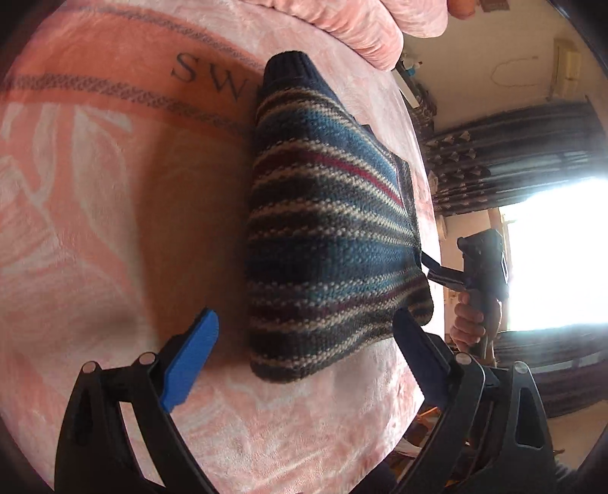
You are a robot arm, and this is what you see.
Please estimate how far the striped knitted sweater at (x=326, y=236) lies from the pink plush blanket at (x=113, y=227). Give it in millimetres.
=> 112 millimetres
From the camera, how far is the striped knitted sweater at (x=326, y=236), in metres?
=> 0.119 metres
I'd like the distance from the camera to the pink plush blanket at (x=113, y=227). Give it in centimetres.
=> 8.9 centimetres
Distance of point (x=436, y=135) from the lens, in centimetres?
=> 207.1 centimetres
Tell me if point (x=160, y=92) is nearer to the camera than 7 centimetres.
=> No
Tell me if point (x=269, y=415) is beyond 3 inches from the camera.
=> Yes
